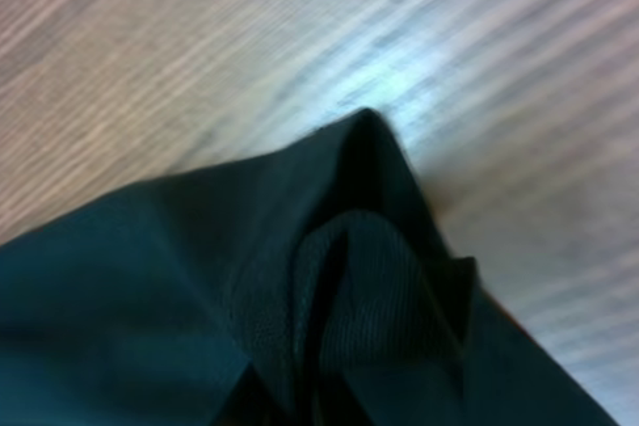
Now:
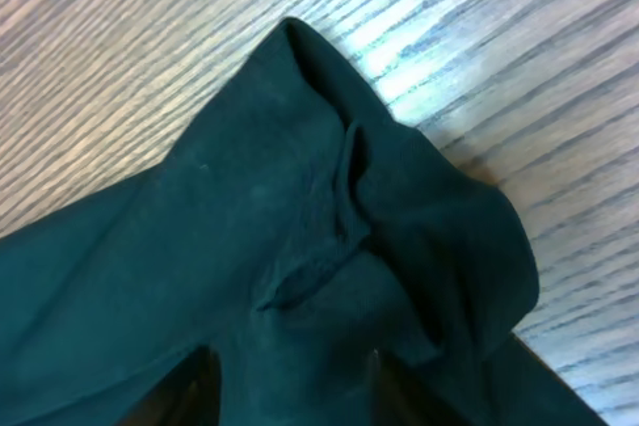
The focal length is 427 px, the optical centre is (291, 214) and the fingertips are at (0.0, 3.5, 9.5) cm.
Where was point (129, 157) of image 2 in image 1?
[143, 137]
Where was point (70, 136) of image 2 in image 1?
[91, 119]
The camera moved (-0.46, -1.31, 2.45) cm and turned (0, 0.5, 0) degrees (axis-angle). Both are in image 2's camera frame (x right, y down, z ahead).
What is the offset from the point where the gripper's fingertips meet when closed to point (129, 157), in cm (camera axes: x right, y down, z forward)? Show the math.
Match in image 1: (143, 137)
Lens distortion: small
Without the rotation = (143, 137) rotated by (0, -0.5, 0) degrees = (139, 137)
Disparity in y = 137 - 157 = -20 px
Pixels from centre = 137 - 214 = -77 px
Depth = (focal length * move down - pixels from centre * move ahead) / disparity = (427 * (-1.31) - (-77) * 2.45) / (-20) = (-559.37 - (-188.65)) / (-20) = -370.72 / (-20) = 18.5 cm
Right of the camera = (x - centre x) * depth / focal length = (129 - 291) * 18.5 / 427 = -7.0 cm
Down from the camera = (y - centre y) * depth / focal length = (157 - 214) * 18.5 / 427 = -2.5 cm
Offset = (right, down, depth) - fingertips = (-7.0, -2.5, 18.5) - (0.0, 3.5, 9.5) = (-7.0, -6.0, 9.0) cm
Between the fingers? no
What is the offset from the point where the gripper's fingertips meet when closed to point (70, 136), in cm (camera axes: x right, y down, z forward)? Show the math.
Match in image 1: (91, 119)
Lens distortion: small
Without the rotation = (91, 119) rotated by (0, -0.5, 0) degrees = (86, 119)
Disparity in y = 119 - 136 = -17 px
Pixels from centre = 119 - 214 = -95 px
Depth = (focal length * move down - pixels from centre * move ahead) / disparity = (427 * (-1.31) - (-95) * 2.45) / (-17) = (-559.37 - (-232.75)) / (-17) = -326.62 / (-17) = 19.2 cm
Right of the camera = (x - centre x) * depth / focal length = (70 - 291) * 19.2 / 427 = -9.9 cm
Down from the camera = (y - centre y) * depth / focal length = (136 - 214) * 19.2 / 427 = -3.5 cm
Offset = (right, down, depth) - fingertips = (-9.9, -3.5, 19.2) - (0.0, 3.5, 9.5) = (-9.9, -7.0, 9.7) cm
Between the fingers? no
